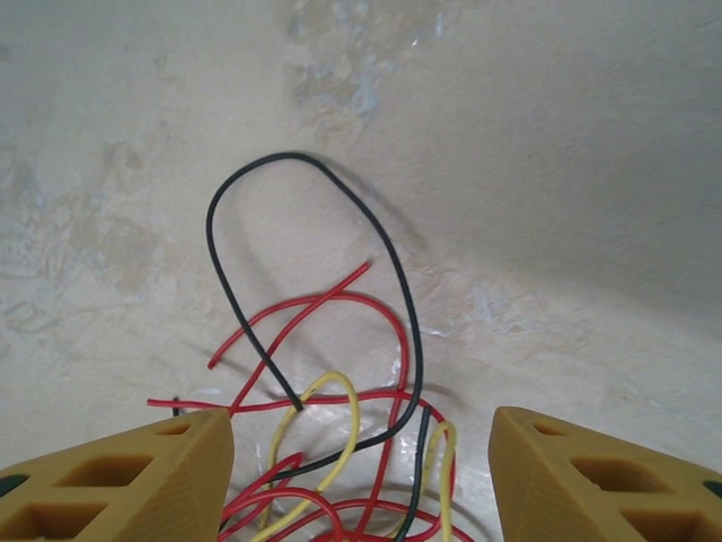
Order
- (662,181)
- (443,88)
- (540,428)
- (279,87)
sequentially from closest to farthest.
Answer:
(540,428) < (662,181) < (443,88) < (279,87)

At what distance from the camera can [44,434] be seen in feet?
0.917

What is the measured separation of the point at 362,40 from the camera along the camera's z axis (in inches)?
7.99

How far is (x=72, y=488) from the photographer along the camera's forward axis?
0.062m

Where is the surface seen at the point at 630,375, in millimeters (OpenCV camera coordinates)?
(103, 41, 167)

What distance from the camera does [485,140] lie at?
0.185 m

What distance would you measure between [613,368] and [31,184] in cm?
34.0

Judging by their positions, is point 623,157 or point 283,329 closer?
point 623,157

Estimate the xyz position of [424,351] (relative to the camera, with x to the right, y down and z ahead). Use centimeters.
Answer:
(2.9, 3.6, 19.4)

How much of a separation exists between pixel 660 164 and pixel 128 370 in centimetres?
27.9

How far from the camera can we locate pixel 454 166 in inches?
7.45

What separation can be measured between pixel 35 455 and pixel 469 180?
31.4cm

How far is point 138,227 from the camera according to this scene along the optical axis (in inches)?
9.88

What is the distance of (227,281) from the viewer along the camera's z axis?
0.725 feet

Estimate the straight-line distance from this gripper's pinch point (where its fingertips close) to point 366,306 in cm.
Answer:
11.1

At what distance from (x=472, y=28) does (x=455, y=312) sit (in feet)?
0.393

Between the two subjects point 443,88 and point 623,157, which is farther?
point 443,88

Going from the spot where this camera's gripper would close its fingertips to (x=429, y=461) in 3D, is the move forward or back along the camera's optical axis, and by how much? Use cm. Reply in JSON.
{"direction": "forward", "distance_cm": 9.6}

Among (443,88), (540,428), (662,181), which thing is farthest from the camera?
(443,88)

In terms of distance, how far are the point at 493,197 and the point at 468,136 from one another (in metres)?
0.028

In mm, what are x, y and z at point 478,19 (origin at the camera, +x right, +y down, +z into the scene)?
(51, -104, 185)

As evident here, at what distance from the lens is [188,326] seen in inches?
9.40

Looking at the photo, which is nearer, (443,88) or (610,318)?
(610,318)

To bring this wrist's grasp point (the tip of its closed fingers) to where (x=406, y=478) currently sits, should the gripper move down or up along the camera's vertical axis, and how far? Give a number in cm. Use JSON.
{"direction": "down", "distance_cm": 6.0}

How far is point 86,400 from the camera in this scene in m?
0.266

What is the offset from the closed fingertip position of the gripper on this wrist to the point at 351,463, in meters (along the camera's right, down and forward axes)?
(-0.004, 0.057, 0.113)

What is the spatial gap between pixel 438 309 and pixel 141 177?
18.1 centimetres
